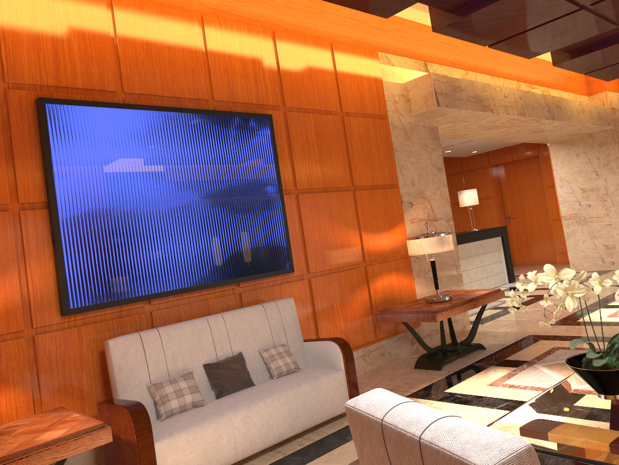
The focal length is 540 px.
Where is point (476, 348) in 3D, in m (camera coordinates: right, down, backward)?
(1.77, 1.45, -5.67)

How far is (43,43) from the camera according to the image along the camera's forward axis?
3684 mm

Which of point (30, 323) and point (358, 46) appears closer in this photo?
point (30, 323)

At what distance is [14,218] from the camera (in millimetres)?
3420

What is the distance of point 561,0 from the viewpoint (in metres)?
5.06

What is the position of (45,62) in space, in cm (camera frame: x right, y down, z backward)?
(-181, -102, -367)

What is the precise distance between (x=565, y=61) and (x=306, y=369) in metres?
5.65

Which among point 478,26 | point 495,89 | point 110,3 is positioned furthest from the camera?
point 495,89

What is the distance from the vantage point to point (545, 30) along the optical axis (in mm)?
5846

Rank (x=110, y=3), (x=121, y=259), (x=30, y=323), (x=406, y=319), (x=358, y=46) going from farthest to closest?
1. (x=358, y=46)
2. (x=406, y=319)
3. (x=110, y=3)
4. (x=121, y=259)
5. (x=30, y=323)

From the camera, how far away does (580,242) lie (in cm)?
1112

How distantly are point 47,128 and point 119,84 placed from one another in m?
0.70

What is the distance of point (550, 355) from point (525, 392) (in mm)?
1090

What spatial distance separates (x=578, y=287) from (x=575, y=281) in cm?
3

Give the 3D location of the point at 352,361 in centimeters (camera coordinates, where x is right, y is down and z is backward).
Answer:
(33, 117, -417)

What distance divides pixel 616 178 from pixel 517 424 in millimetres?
9918

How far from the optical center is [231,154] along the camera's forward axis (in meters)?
4.54

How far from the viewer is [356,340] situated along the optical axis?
531 cm

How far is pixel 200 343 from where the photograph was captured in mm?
3832

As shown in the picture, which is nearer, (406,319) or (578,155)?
(406,319)

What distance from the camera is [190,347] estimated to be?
12.4 ft

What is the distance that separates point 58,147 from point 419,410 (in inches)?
127

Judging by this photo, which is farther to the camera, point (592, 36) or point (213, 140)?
point (592, 36)
